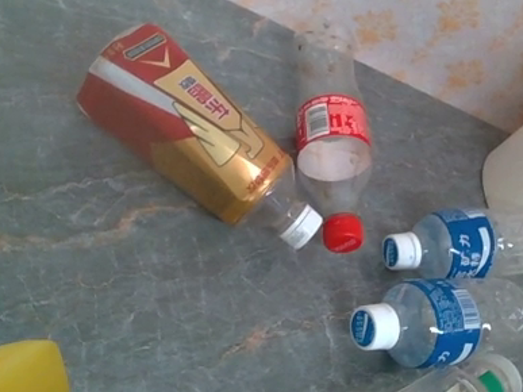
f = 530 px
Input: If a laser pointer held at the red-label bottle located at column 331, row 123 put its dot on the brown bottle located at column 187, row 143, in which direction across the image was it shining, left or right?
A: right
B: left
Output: B
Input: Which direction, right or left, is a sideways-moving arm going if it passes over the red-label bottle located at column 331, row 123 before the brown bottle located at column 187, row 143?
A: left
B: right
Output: A
